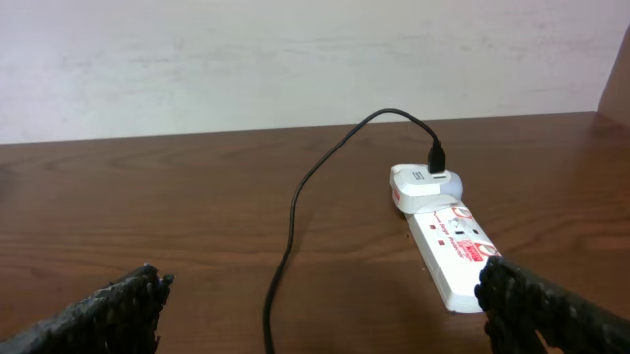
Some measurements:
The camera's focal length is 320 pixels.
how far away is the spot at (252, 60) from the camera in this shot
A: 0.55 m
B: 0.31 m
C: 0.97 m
A

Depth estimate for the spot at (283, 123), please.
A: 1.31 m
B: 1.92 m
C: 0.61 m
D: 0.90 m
C

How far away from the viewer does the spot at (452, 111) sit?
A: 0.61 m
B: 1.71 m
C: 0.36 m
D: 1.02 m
A

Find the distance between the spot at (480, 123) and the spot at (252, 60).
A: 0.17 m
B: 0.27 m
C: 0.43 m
C

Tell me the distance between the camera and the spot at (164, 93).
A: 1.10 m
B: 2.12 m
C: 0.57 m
C

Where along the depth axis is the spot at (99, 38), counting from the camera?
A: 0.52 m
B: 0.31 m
A

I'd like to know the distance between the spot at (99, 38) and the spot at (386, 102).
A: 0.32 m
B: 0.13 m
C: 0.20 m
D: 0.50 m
D

